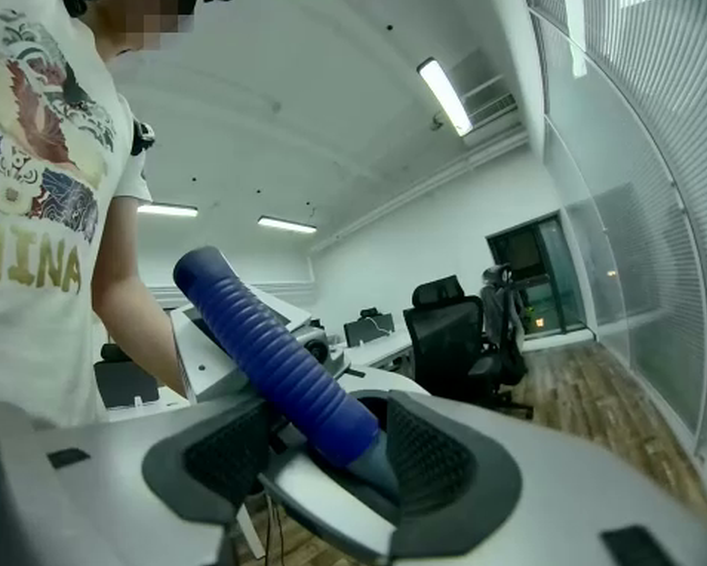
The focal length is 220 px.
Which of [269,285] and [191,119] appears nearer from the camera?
[191,119]

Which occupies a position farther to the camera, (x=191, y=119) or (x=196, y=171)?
(x=196, y=171)

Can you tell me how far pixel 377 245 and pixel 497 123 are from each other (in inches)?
118.02

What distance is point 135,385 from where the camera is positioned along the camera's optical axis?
2.758 feet

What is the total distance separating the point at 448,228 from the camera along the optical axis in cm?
376.4

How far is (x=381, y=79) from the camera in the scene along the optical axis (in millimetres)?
2199

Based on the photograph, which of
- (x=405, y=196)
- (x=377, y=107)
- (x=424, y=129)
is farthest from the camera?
(x=405, y=196)

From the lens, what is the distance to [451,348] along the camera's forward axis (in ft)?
4.412

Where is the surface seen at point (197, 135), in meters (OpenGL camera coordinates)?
(-1.918, 1.895, -2.114)

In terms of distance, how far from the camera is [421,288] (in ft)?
5.103

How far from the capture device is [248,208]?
3932 mm

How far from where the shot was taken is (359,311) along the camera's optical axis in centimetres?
496.5

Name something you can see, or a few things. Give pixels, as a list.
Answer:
- blue grip (279,354)

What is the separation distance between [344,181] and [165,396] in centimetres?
411.6

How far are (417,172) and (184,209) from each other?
388.0 centimetres

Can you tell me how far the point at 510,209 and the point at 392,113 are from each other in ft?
7.603

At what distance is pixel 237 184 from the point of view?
3.240 m

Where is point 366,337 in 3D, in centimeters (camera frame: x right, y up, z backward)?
(14.8, -57.9, -237.1)
